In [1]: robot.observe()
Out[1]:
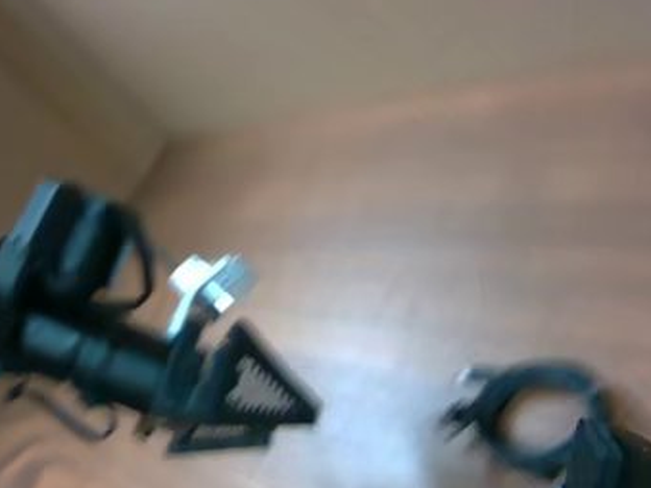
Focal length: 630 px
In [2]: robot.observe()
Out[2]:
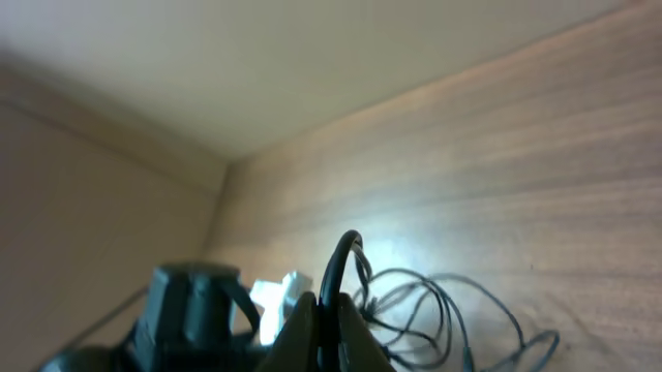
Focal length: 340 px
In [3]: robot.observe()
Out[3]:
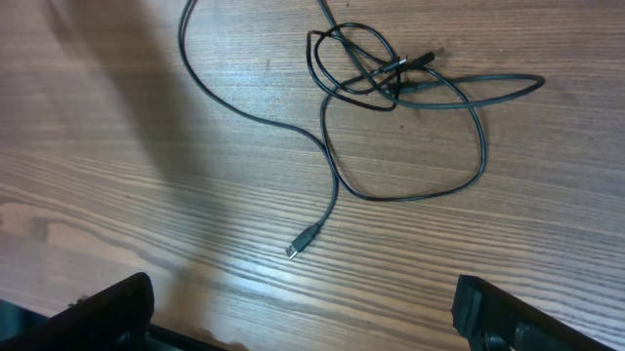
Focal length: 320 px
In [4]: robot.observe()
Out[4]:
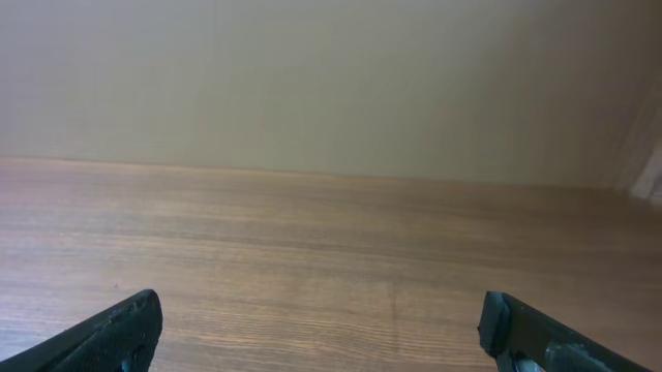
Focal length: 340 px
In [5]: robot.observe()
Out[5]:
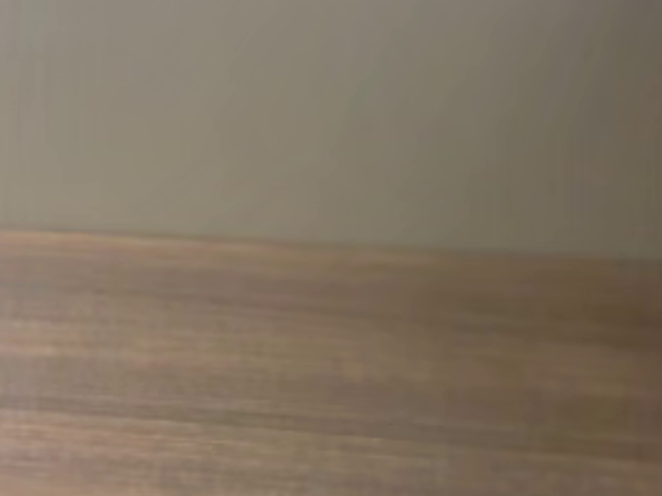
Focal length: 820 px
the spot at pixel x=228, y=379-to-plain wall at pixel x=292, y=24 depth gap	11 cm
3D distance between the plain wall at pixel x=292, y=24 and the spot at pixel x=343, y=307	20 cm
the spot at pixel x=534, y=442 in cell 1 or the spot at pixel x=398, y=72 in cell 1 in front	the spot at pixel x=534, y=442 in cell 1
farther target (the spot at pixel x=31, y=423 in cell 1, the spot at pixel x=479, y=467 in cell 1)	the spot at pixel x=31, y=423 in cell 1
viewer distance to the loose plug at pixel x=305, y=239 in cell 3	34 cm
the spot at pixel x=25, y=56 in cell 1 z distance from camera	97 cm
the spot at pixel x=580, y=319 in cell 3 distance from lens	27 cm
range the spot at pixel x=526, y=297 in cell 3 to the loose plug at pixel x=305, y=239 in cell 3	21 cm
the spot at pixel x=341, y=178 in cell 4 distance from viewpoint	61 cm
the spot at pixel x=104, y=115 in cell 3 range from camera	42 cm
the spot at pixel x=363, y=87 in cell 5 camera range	58 cm
